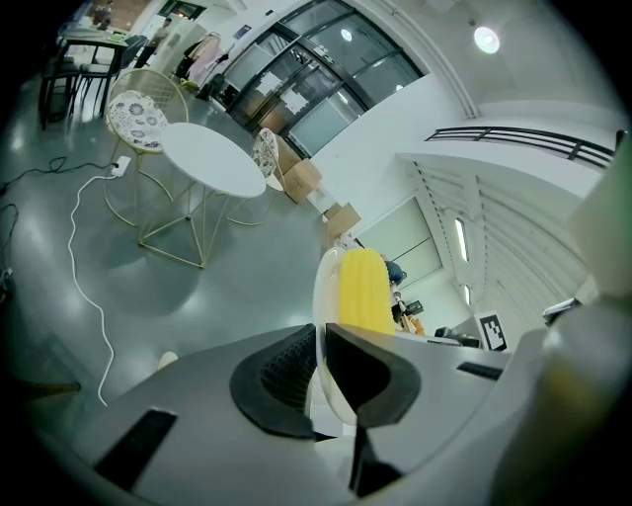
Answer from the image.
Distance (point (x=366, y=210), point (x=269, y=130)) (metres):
3.4
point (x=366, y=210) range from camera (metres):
3.8
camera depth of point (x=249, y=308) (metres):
0.9
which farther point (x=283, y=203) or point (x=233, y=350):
point (x=283, y=203)
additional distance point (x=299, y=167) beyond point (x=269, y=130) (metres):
1.7
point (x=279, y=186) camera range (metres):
1.3
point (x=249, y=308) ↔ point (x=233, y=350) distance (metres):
1.0
